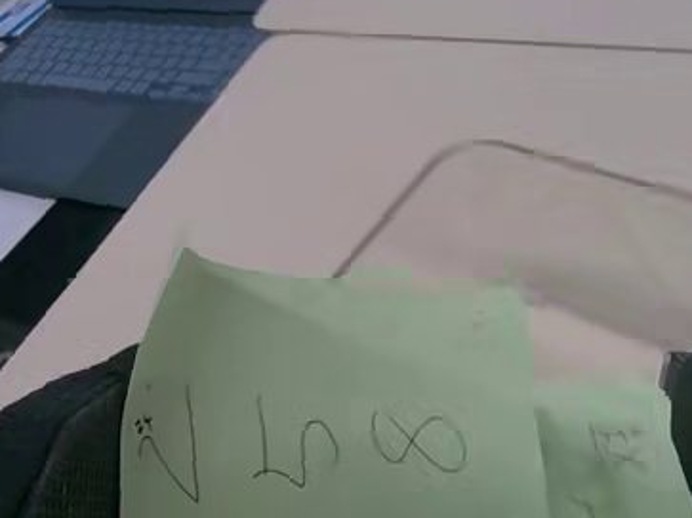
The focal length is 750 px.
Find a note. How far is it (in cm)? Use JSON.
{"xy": [332, 433], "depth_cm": 9.4}
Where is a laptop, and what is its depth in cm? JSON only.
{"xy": [111, 103], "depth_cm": 64.7}
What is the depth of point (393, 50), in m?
0.399
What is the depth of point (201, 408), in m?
0.089
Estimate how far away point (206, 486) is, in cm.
8.7
